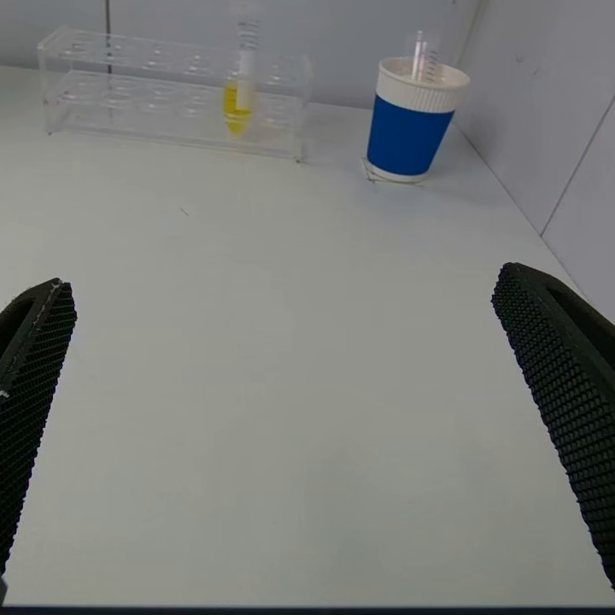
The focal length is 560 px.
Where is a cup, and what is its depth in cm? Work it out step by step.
Pixel: (412, 103)
Edge pixels: (402, 182), (422, 81)
Apparent span = sqrt((422 - 402)^2 + (182 - 81)^2) = 103 px
Actual span: about 8.9 cm
Depth = focal length * actual span / apparent span = 560 * 8.9 / 103 = 48.4 cm
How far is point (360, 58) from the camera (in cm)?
64.1
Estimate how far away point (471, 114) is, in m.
0.615
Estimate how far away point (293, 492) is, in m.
0.244
